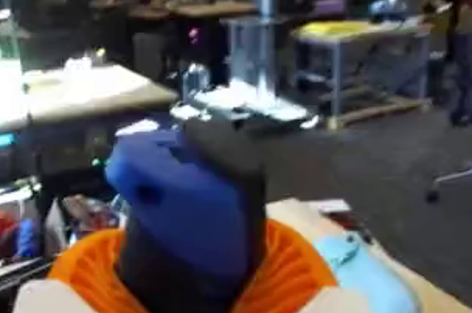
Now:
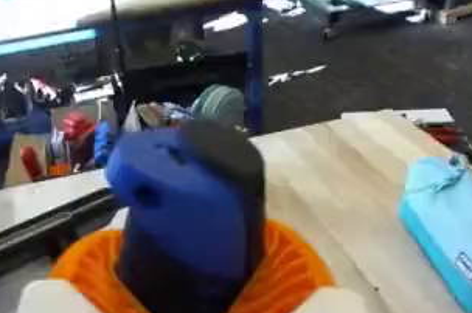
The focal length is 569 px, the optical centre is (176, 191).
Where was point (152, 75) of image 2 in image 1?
[70, 177]
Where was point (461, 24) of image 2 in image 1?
[348, 129]
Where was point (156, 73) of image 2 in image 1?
[73, 175]
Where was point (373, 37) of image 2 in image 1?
[273, 141]
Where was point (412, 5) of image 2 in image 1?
[304, 113]
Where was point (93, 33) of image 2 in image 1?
[10, 138]
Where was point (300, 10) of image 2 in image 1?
[206, 117]
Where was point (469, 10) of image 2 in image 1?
[353, 117]
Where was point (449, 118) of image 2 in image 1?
[347, 207]
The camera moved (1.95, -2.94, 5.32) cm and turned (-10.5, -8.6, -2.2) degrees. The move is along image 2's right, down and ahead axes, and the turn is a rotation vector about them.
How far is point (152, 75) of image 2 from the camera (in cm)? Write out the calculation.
Same point in image 1: (70, 177)
Lens distortion: small
With the camera's turn undone = (70, 177) rotated by (10.5, 8.6, 2.2) degrees = (158, 69)
Parallax in x = 158 − 152 = 6 px, too small to triangulate
Depth ≈ 229.6 cm
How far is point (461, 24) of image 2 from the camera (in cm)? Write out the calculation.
Same point in image 1: (348, 129)
Lens distortion: small
With the camera's turn undone = (348, 129) rotated by (10.5, 8.6, 2.2) degrees = (460, 22)
Parallax in y = 22 − 24 = -2 px, too small to triangulate
Depth ≈ 356.5 cm
